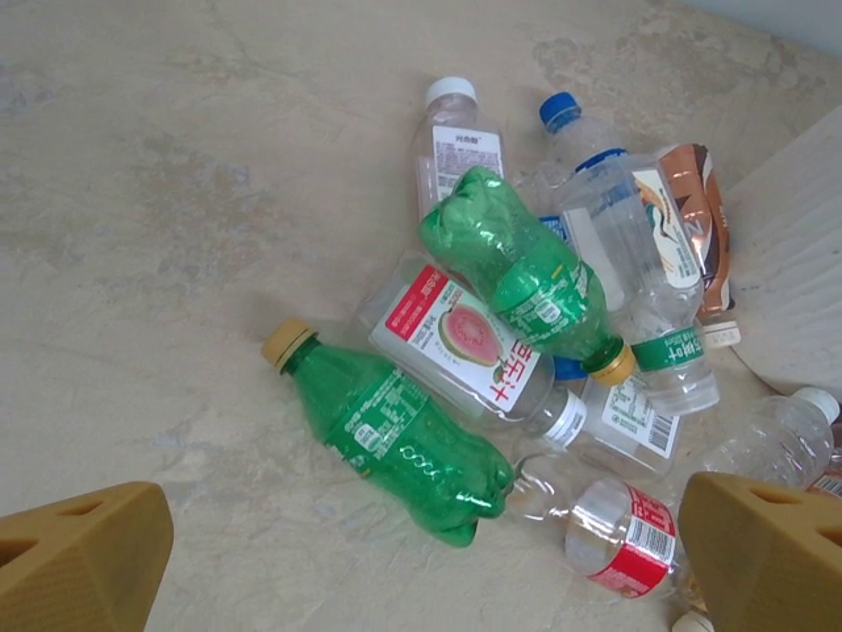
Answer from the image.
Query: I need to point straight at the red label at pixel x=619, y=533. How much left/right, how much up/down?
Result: Right 4.4 inches, then down 6.5 inches.
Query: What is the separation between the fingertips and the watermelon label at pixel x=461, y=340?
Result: 8.7 inches.
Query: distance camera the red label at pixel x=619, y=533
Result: 11.3 inches.
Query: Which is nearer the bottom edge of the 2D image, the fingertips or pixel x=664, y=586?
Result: Pixel x=664, y=586.
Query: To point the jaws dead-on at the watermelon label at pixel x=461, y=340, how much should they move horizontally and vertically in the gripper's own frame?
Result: Right 1.0 inches, then down 3.2 inches.
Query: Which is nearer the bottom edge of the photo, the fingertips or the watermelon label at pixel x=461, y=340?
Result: The fingertips.
